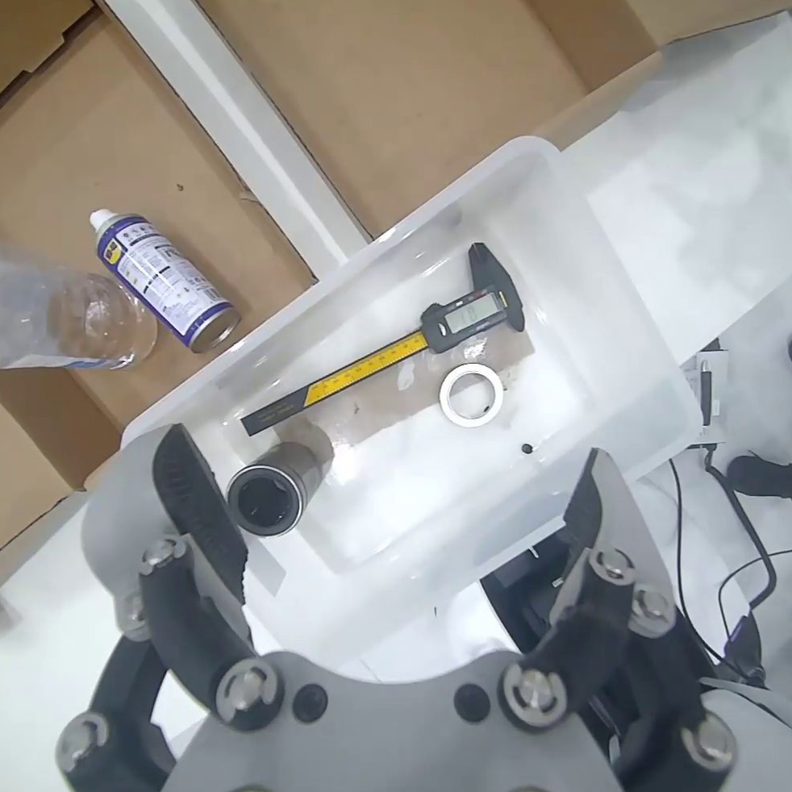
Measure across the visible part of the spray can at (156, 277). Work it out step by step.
True span ≈ 4.2 cm
Edge pixels: (137, 297), (180, 254)
Span in the image = sqrt((180 - 137)^2 + (297 - 254)^2) = 61 px
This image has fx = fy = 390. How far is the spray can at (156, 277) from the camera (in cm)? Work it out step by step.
Depth = focal length * true span / span in the image = 390 * 4.2 / 61 = 26.9 cm
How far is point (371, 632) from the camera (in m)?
0.266
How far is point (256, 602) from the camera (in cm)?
23.8
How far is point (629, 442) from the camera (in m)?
0.264
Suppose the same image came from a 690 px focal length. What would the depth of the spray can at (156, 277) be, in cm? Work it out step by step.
Depth = focal length * true span / span in the image = 690 * 4.2 / 61 = 47.5 cm
